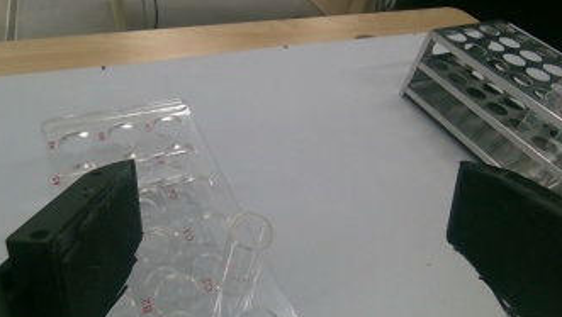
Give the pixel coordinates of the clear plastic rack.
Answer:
(177, 250)

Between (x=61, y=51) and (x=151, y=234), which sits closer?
(x=151, y=234)

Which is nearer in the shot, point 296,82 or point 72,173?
point 72,173

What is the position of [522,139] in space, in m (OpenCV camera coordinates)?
(0.189, -0.014, 0.302)

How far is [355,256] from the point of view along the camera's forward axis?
0.25m

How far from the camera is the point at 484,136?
33.6 cm

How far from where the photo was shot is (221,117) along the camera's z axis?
324 millimetres

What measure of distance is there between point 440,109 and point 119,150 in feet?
0.97

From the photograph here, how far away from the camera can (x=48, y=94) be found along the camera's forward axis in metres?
0.31

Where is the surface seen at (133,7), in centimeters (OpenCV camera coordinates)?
(-68.5, -69.9, 168.6)

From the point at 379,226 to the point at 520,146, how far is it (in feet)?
0.44

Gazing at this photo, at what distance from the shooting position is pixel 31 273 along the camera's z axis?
0.193 feet

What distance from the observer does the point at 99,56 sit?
15.36 inches

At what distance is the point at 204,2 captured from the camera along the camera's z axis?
199.6 centimetres

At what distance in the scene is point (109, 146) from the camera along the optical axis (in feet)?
0.61

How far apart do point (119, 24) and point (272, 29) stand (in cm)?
126.7

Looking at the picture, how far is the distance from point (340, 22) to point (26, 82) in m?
0.41
